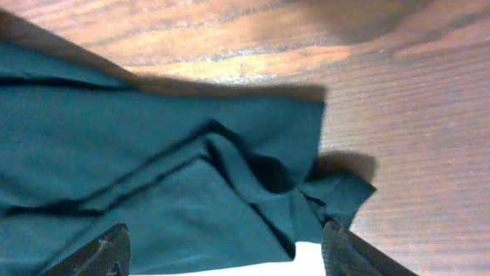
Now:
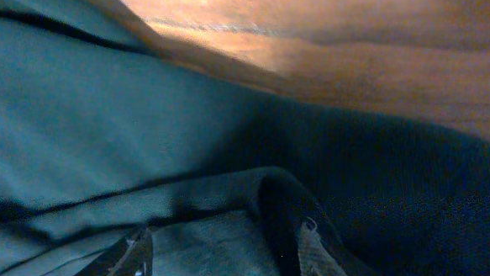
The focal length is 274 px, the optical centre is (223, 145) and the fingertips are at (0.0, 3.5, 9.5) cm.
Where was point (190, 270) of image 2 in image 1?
[182, 194]
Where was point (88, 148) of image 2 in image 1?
[108, 149]
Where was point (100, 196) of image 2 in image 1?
[123, 176]
